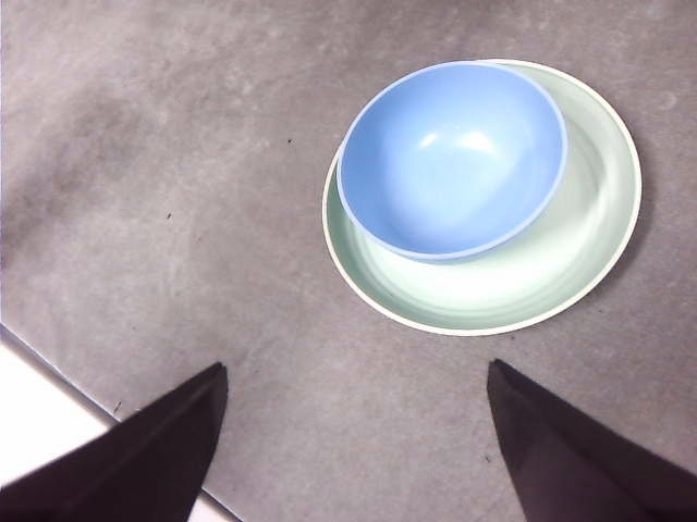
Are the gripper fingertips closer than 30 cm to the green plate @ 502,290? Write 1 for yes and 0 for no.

1

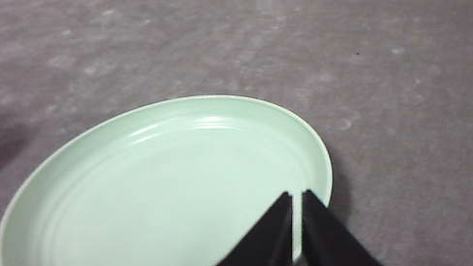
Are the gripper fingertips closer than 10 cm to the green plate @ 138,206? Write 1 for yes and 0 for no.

0

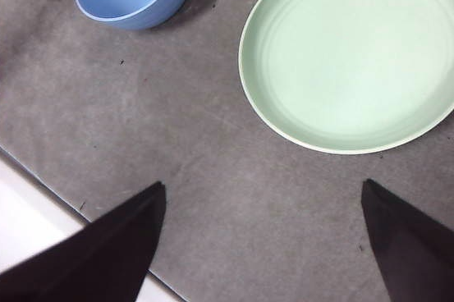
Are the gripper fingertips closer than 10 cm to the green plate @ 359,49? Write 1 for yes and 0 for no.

0

